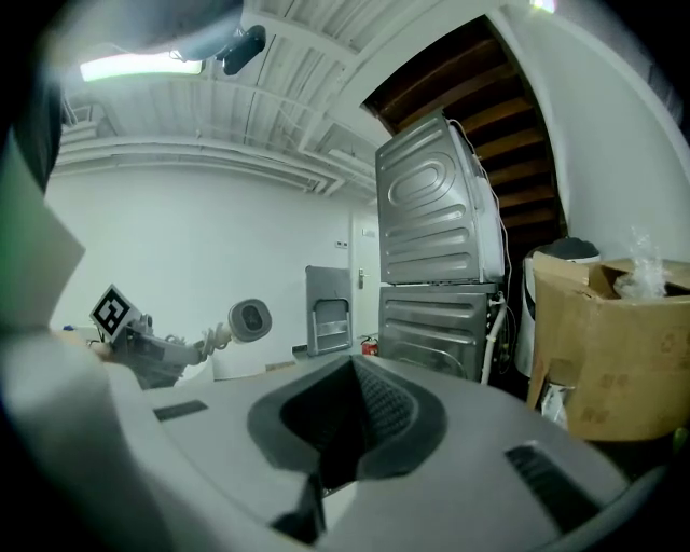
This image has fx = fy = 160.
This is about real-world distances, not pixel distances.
Pixel x=332, y=264 and pixel x=226, y=362 sit about 1.87 metres from each other.
Of the pair pixel x=332, y=264 and pixel x=348, y=136, the one farther out is pixel x=332, y=264.
Of pixel x=335, y=256 and pixel x=226, y=362, the one sitting further away is pixel x=335, y=256.
The camera sees pixel x=221, y=168 at a depth of 1.50 metres.
The image puts pixel x=205, y=285 at a depth of 1.40 metres.
Looking through the camera, pixel x=316, y=288 is about 2.00 metres away.
